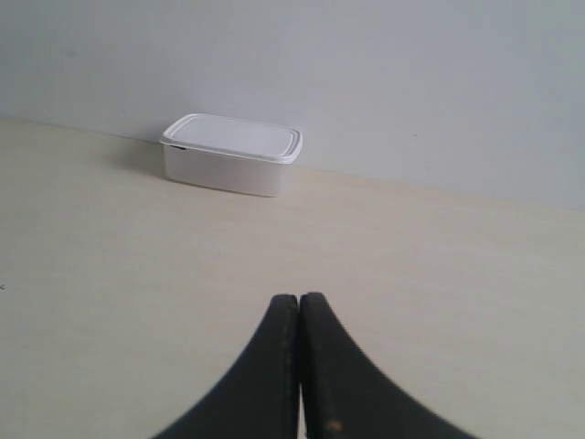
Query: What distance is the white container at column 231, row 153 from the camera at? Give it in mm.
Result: Around 595 mm.
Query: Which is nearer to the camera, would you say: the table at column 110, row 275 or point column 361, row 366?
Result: Point column 361, row 366.
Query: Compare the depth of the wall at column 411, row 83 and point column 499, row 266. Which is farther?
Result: The wall at column 411, row 83.
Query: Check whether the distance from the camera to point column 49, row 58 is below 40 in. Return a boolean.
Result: True
